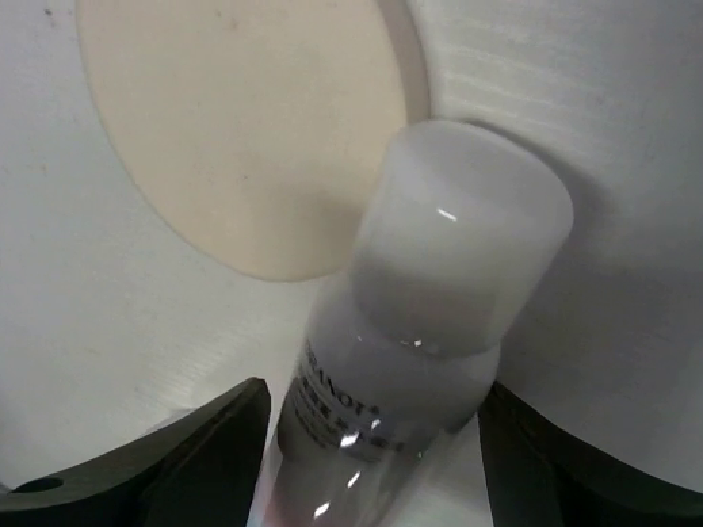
<question>Moving a pointer leftward across the image, is the round cream puff reached after the white tube? Format: JSON</question>
<answer>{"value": "yes"}</answer>
<question>After the wrist spins the camera half a turn around its viewing axis, where would the white tube be relative to the round cream puff: left or right? Format: JSON</question>
<answer>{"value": "left"}</answer>
<question>If you swept your eyes up from the bottom edge of the picture, which of the round cream puff or the white tube would you come to first? Format: JSON</question>
<answer>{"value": "the white tube"}</answer>
